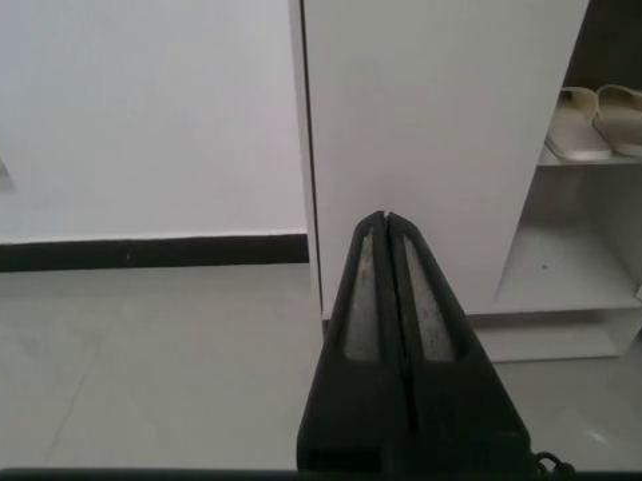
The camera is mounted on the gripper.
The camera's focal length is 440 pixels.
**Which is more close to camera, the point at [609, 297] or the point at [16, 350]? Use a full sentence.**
Between the point at [609, 297] and the point at [16, 350], the one more in the foreground is the point at [609, 297].

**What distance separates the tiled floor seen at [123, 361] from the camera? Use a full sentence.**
The tiled floor seen at [123, 361] has a depth from the camera of 710 millimetres.

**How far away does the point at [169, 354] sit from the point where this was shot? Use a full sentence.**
The z-distance from the camera to the point at [169, 354] is 713 millimetres.

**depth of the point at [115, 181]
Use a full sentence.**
In camera coordinates, the point at [115, 181] has a depth of 745 millimetres.

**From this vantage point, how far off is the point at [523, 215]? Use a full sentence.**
The distance from the camera to the point at [523, 215] is 722 millimetres.

